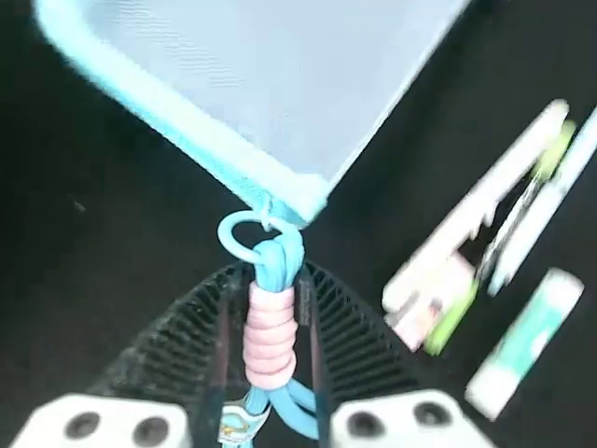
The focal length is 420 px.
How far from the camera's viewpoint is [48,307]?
8.25 inches

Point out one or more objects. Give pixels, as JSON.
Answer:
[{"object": "pull cord", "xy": [271, 325]}]

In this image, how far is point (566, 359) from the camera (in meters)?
0.250

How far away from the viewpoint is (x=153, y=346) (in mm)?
91

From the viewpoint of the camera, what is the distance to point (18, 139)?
20.3cm

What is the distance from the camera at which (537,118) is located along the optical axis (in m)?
0.241

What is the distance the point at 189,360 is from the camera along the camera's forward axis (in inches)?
3.55

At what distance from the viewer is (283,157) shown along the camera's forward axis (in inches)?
8.67

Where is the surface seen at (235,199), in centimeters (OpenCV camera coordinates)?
(-3.0, -1.0, 22.0)

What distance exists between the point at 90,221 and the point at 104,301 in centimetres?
4.0

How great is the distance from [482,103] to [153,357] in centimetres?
22.0

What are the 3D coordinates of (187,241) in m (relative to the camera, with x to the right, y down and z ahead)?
(-0.054, 0.011, 0.217)

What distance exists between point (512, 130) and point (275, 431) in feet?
0.695

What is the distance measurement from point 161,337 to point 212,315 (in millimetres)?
13

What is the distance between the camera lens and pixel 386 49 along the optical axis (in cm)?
22.5
